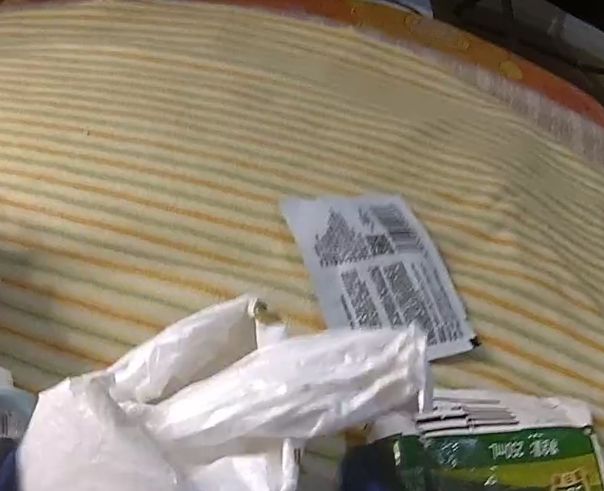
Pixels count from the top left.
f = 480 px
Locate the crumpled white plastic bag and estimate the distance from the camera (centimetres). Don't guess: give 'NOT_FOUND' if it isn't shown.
(216, 473), 7.9 cm

